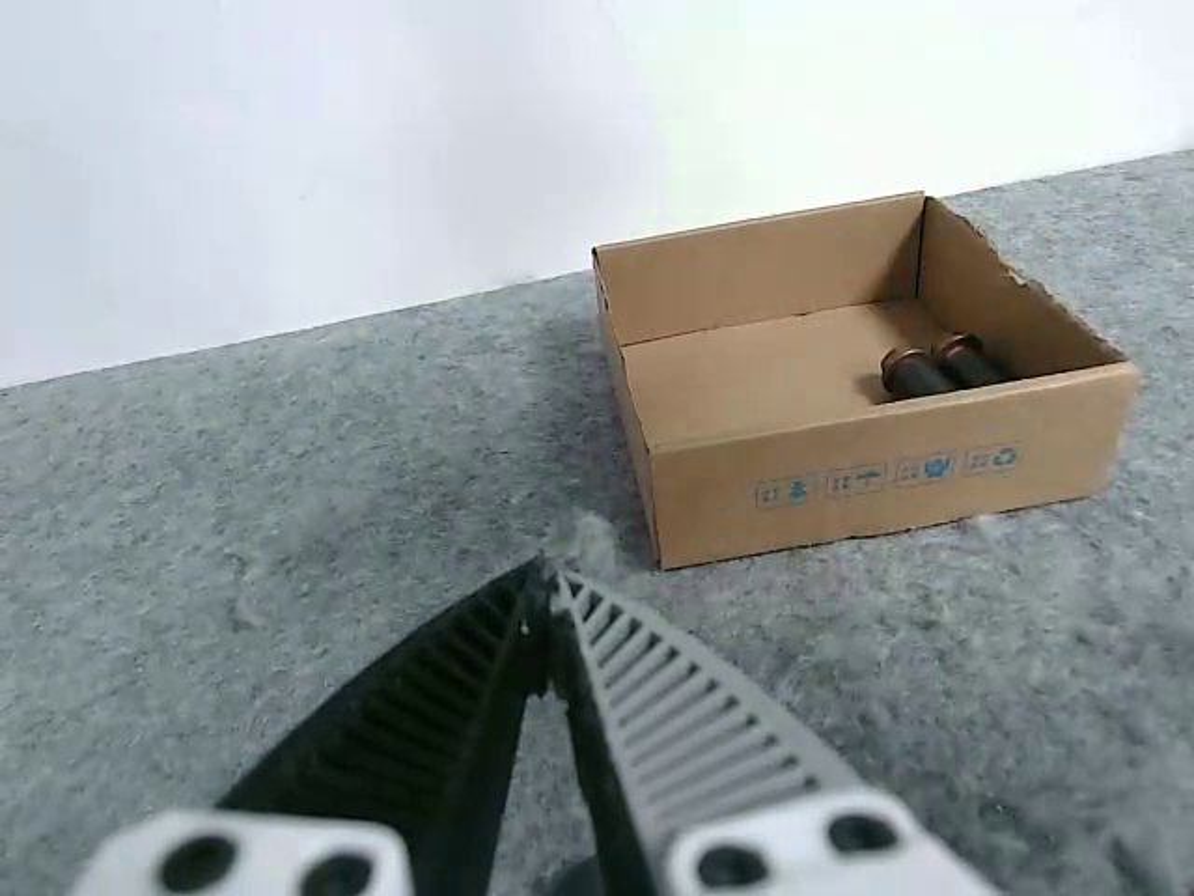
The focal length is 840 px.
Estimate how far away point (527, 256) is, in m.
0.456
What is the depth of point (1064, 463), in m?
0.271
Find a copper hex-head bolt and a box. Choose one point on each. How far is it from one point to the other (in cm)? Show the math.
Copper hex-head bolt: pixel (909, 372), depth ≈ 32.1 cm
Box: pixel (749, 335), depth ≈ 38.5 cm
Gap across the image ≈ 5.5 cm
Depth gap = 38.5 - 32.1 = 6.4 cm
Total distance = √(gap across the image² + depth gap²) = √(5.5² + 6.4²) = 8.4 cm
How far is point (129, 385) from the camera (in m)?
0.426
